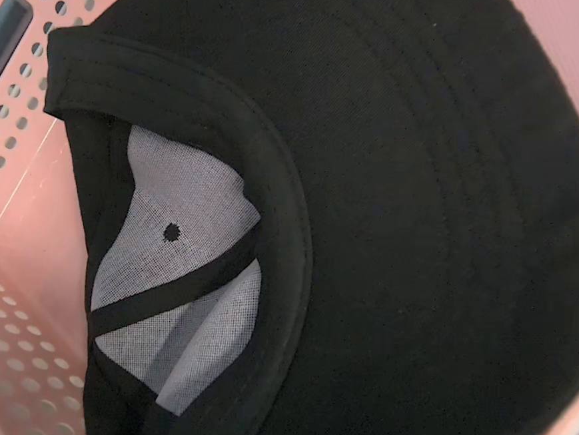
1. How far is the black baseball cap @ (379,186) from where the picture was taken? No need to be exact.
5 inches
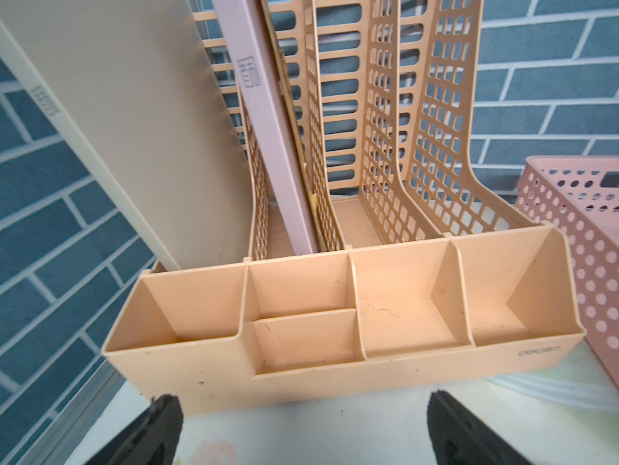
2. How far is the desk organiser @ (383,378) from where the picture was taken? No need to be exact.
7 inches
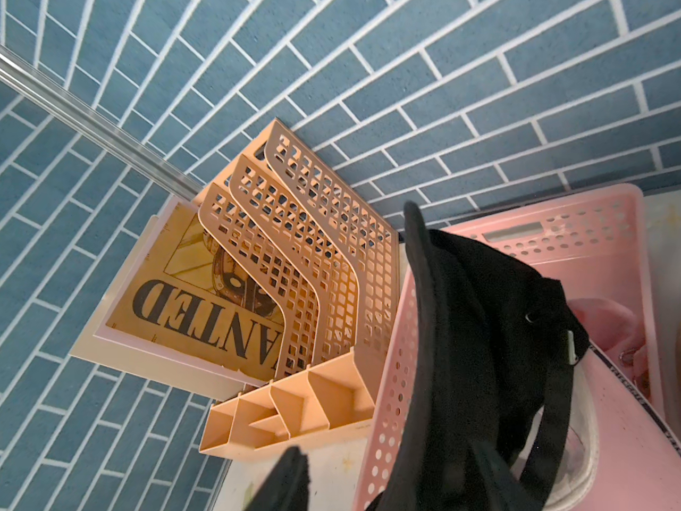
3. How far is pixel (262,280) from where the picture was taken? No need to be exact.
23 inches
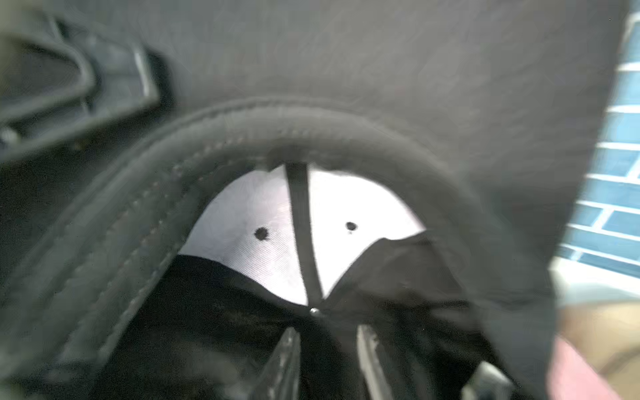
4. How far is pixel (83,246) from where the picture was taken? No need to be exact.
2 inches
